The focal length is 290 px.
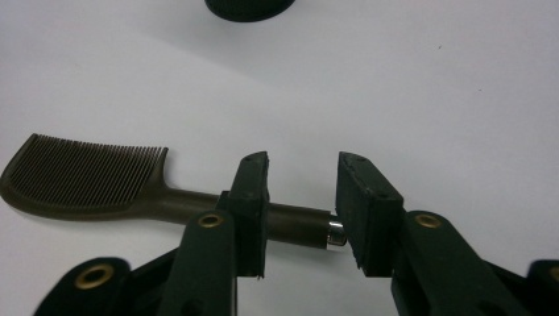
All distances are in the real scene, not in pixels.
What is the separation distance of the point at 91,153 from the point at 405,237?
0.634 ft

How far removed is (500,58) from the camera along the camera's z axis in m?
0.20

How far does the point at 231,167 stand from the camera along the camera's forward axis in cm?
17.6

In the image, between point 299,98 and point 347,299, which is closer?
point 347,299

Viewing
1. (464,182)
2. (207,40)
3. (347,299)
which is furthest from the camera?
(207,40)

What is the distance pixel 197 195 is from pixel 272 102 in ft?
0.27

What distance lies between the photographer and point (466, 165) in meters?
0.17

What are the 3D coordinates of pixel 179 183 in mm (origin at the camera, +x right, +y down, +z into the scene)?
(-60, 16, 174)

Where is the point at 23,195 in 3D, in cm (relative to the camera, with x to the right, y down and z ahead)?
(-15.6, 2.3, 17.3)

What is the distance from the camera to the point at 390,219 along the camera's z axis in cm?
7.4

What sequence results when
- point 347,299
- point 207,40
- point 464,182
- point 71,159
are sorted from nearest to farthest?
point 347,299, point 464,182, point 71,159, point 207,40

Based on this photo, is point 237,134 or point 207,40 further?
point 207,40

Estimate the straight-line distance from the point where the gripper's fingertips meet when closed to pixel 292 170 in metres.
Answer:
0.06

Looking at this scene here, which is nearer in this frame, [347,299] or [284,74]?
[347,299]

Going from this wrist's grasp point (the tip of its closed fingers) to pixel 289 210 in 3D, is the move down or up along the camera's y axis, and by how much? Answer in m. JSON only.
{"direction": "down", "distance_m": 0.020}

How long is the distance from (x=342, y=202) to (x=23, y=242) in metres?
0.18

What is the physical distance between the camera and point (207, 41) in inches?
8.97

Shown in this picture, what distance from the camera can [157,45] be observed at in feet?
0.76

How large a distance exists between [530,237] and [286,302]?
129 mm

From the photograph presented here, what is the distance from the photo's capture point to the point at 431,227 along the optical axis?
0.225ft

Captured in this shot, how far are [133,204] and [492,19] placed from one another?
280 mm

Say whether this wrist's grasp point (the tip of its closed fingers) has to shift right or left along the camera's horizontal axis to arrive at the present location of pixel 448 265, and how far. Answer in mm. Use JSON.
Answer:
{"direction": "right", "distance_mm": 25}

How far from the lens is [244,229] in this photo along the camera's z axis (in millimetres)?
75

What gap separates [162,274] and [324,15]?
0.743 feet

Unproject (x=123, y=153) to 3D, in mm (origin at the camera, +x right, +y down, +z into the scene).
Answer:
(-99, -3, 182)

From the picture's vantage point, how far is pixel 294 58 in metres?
0.21

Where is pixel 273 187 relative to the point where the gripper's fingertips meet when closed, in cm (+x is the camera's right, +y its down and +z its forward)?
(-1.2, 1.1, 5.6)
